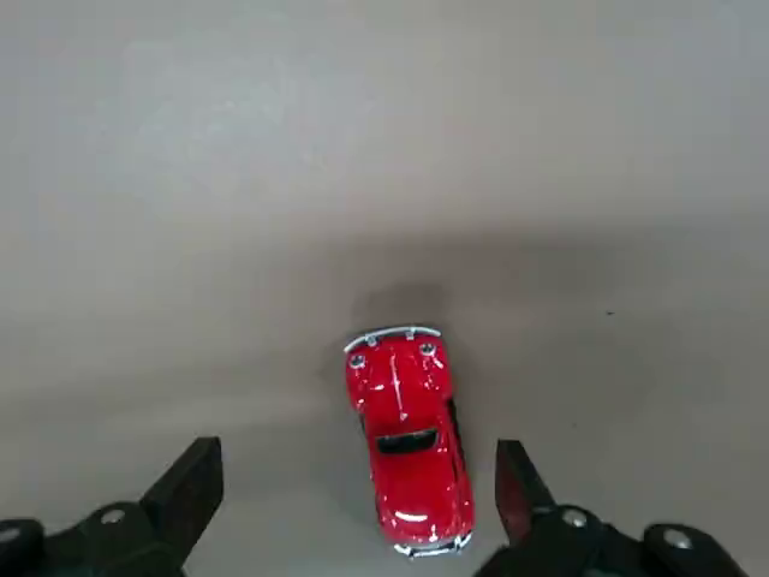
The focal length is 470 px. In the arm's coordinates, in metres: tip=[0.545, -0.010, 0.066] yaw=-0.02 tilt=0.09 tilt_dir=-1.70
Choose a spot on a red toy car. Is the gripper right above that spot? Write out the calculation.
Red toy car: at (399, 379)
Spot straight below the gripper: (369, 394)
Gap right in the image: about 0.013 m
Gap up in the image: about 0.006 m
Image right, in the arm's axes = (cos(yaw), sin(yaw)) = (cos(-0.02), sin(-0.02)) = (1.000, -0.020)
Image up, in the arm's axes = (-sin(yaw), cos(yaw)) = (0.020, 1.000)
Move = gap right * image right + gap up * image up = 0.013 * (1.000, -0.020) + 0.006 * (0.020, 1.000) = (0.013, 0.006) m
Goal = tip + move = (0.545, -0.010) + (0.013, 0.006) = (0.558, -0.004) m
Distance to move = sqrt(0.013^2 + 0.006^2) = 0.014 m
Lined up (within 0.02 m)? 0.014 < 0.02, so yes
